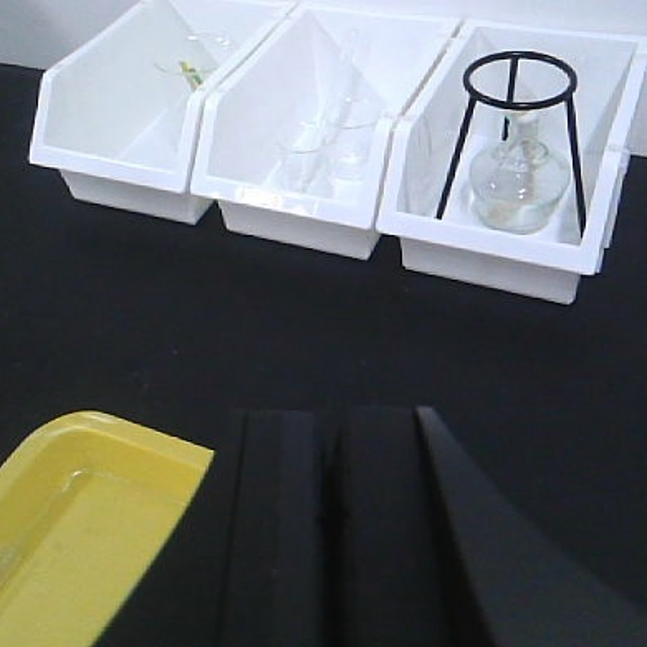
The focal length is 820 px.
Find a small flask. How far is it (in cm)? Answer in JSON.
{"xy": [518, 179], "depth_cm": 65.2}
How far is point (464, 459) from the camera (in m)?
0.10
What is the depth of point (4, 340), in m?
0.62
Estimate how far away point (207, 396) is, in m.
0.56
